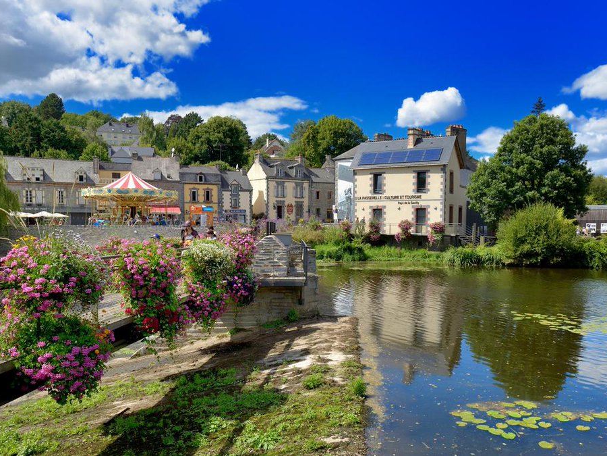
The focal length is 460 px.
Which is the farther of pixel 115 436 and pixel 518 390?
pixel 518 390

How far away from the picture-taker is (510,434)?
6.52 meters

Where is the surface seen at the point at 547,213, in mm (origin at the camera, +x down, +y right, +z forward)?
(-898, 14742, 27108)

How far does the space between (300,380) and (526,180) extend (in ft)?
90.1

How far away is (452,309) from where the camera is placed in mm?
16031

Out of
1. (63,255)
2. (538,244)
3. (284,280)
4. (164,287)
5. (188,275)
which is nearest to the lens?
(63,255)

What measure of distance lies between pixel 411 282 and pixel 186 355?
44.4 ft

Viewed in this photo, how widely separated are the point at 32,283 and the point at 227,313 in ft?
25.0

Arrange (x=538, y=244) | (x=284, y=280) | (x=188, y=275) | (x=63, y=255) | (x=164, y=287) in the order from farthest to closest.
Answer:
(x=538, y=244) > (x=284, y=280) > (x=188, y=275) > (x=164, y=287) > (x=63, y=255)

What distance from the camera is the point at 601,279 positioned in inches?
911

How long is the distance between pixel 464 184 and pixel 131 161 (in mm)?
35257

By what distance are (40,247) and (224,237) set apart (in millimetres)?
5499

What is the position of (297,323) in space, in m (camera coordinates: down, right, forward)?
(2.71, -0.15, 13.02)

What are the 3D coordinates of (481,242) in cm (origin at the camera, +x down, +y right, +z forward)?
(99, 1247, 3166)

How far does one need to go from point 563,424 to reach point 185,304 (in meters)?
7.05

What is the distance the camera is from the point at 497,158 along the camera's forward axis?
31483 millimetres

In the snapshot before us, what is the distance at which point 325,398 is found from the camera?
7.39 metres

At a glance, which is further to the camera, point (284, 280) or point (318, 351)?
point (284, 280)

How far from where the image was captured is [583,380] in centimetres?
904

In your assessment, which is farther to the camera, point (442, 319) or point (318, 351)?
point (442, 319)

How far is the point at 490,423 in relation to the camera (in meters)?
6.91

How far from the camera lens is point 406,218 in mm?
34169

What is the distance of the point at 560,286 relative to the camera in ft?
68.5
